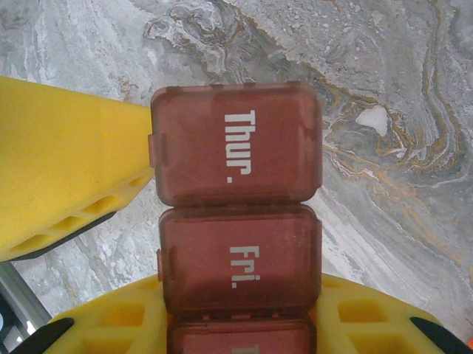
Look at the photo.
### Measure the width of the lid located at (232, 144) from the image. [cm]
About 2.7 cm.

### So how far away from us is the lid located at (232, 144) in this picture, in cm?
About 6.6 cm.

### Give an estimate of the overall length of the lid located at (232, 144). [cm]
About 4.0 cm.

